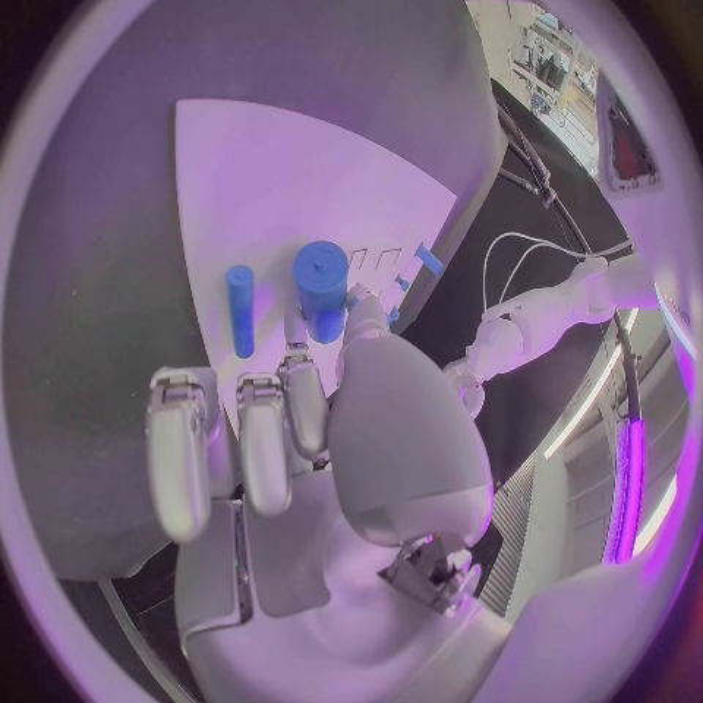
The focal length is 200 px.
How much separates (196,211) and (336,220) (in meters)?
0.09

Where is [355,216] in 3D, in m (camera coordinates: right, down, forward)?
(0.008, -0.082, 0.136)

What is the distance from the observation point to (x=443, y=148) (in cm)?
15.3

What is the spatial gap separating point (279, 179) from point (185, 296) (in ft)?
0.22

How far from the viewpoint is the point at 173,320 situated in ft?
0.27

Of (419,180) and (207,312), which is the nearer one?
(207,312)

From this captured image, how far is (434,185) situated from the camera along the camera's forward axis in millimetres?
188

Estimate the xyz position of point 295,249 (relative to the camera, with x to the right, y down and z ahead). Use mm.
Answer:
(-31, -51, 117)

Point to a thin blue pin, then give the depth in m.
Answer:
(240, 308), 0.094 m

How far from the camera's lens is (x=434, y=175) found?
175mm

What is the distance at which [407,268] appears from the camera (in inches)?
11.39

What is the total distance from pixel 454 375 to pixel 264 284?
1.292 feet

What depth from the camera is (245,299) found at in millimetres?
92

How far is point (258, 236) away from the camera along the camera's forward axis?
0.09 metres

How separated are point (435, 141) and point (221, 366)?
24.7 centimetres

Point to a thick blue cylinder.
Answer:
(322, 287)

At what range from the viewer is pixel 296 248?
4.61 inches

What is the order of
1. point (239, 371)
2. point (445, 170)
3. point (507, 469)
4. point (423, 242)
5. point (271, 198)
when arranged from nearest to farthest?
point (271, 198), point (239, 371), point (445, 170), point (423, 242), point (507, 469)

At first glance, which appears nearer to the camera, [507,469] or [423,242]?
[423,242]
